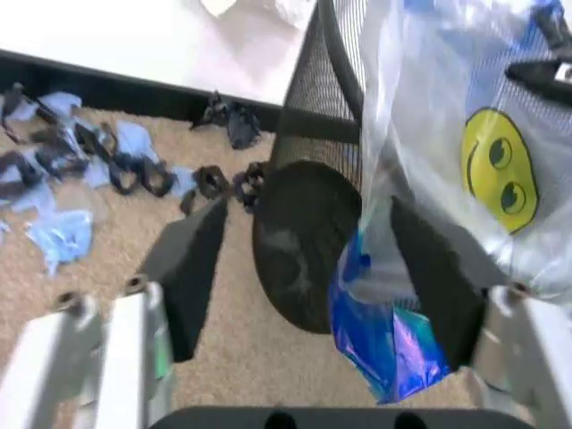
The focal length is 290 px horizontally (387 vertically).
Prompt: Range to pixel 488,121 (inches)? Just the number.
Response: 10.5

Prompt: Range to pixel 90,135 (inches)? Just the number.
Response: 16.1

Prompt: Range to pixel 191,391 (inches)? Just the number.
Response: 12.6

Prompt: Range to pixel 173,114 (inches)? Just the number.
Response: 20.0

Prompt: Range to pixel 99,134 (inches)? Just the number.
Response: 16.6

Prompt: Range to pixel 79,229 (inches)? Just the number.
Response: 13.6

